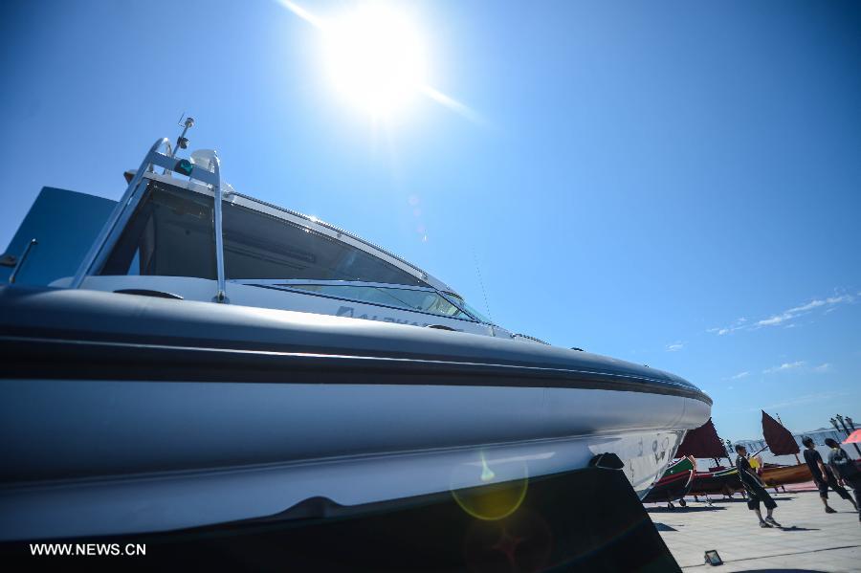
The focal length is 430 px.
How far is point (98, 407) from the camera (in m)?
1.785
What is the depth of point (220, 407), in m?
1.935
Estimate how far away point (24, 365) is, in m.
1.736
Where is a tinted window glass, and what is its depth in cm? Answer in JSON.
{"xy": [296, 252], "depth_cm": 454.4}
